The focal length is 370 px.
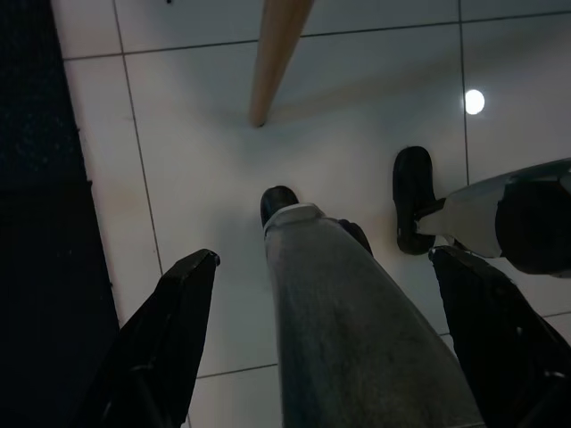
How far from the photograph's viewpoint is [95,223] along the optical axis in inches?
22.55

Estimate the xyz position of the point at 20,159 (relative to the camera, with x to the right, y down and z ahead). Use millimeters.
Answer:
(-410, -83, 550)

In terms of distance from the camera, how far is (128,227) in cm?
58.1

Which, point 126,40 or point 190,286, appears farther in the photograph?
point 126,40

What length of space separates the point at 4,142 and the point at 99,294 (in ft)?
0.89

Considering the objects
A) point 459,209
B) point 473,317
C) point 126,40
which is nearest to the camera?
point 473,317

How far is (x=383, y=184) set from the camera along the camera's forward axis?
0.63 metres

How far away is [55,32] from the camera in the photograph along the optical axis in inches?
21.42

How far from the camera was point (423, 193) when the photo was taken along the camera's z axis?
59.4 centimetres

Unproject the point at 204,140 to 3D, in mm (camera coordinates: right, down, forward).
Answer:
(-135, -117, 582)

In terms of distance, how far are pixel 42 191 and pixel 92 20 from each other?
0.27 metres

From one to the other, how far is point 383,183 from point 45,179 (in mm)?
545

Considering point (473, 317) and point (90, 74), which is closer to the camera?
point (473, 317)

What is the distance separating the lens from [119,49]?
55.7cm

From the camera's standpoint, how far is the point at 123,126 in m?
0.57

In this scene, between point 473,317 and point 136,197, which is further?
point 136,197

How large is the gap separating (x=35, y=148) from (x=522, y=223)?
2.130ft

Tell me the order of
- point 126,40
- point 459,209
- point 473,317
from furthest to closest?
point 126,40
point 459,209
point 473,317

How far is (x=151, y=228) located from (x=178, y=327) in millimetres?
543

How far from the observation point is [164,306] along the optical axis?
8.0 cm

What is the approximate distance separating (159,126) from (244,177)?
157 millimetres

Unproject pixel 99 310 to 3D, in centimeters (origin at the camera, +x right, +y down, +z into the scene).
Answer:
(-30.6, 15.8, 58.2)

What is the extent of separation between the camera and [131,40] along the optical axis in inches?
21.96
